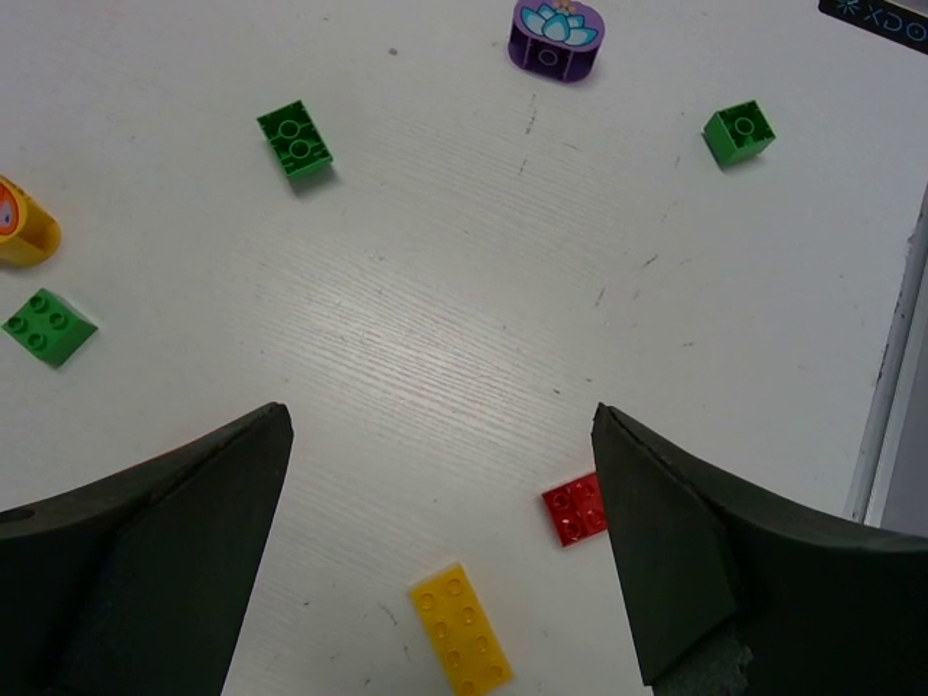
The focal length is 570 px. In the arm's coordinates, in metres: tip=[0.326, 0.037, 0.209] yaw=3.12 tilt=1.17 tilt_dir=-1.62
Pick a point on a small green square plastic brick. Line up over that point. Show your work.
Small green square plastic brick: at (47, 326)
Where the gripper would land: (434, 475)
Offset right in the image ≈ -0.229 m
Offset up in the image ≈ 0.080 m
Image right, in the arm's axes = (cos(yaw), sin(yaw)) = (cos(3.12), sin(3.12)) = (-1.000, 0.022)
Image up, in the arm's axes = (-sin(yaw), cos(yaw)) = (-0.022, -1.000)
Move = offset right × image right + offset up × image up = -0.229 × (-1.000, 0.022) + 0.080 × (-0.022, -1.000) = (0.227, -0.085) m
Target = tip + move = (0.326, 0.037) + (0.227, -0.085) = (0.553, -0.048) m
Length of the move = √(0.227² + (-0.085)²) = 0.242 m
Already lined up (within 0.02 m)? 0.242 ≥ 0.02, so no
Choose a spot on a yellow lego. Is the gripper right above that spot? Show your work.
Yellow lego: at (466, 644)
Where the gripper would land: (434, 475)
Offset right in the image ≈ 0.019 m
Offset up in the image ≈ -0.090 m
Image right, in the arm's axes = (cos(yaw), sin(yaw)) = (cos(3.12), sin(3.12)) = (-1.000, 0.022)
Image up, in the arm's axes = (-sin(yaw), cos(yaw)) = (-0.022, -1.000)
Move = offset right × image right + offset up × image up = 0.019 × (-1.000, 0.022) + (-0.090) × (-0.022, -1.000) = (-0.017, 0.090) m
Target = tip + move = (0.326, 0.037) + (-0.017, 0.090) = (0.309, 0.127) m
Length of the move = √((-0.017)² + 0.090²) = 0.092 m
Lined up (within 0.02 m)? 0.092 ≥ 0.02, so no
